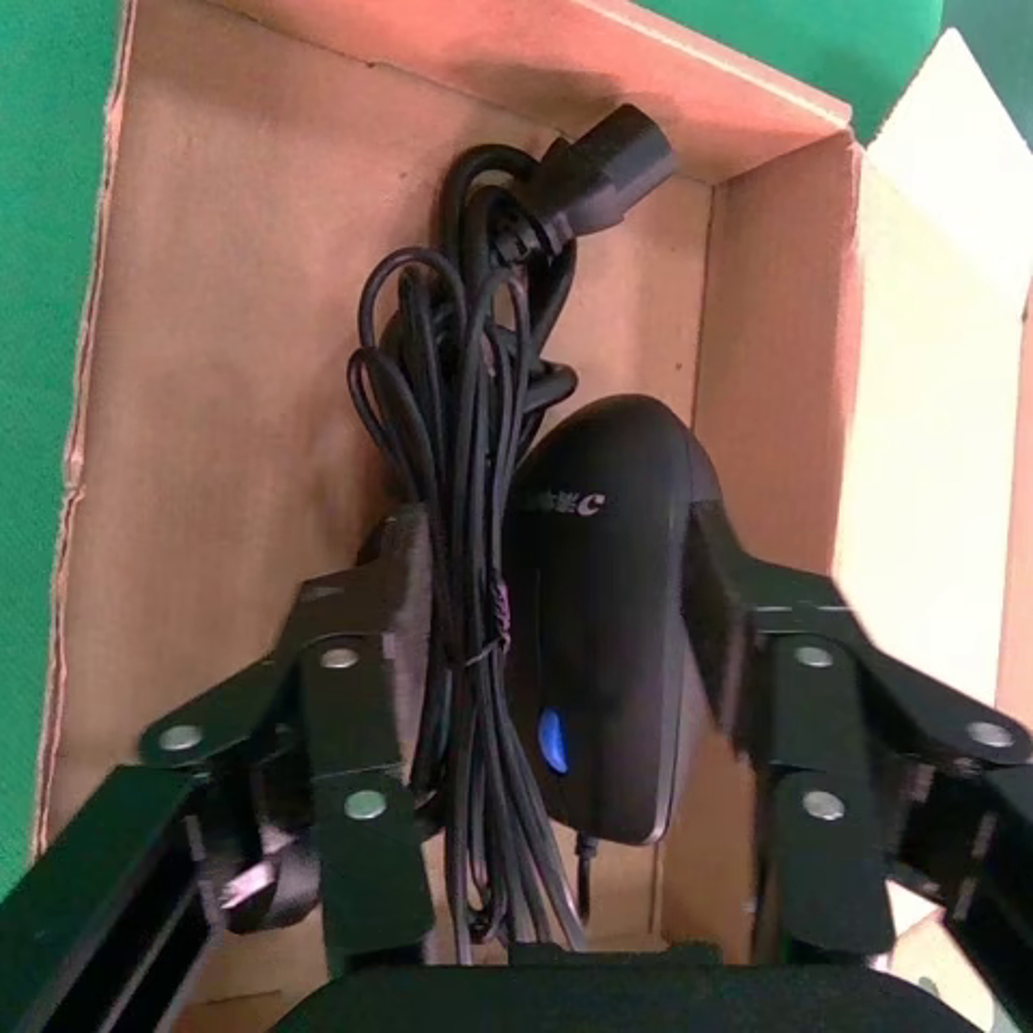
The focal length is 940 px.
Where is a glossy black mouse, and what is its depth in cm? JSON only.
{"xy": [601, 616], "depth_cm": 18.8}
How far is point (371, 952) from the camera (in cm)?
7.8
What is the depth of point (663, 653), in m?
0.188
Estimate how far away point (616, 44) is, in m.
0.208
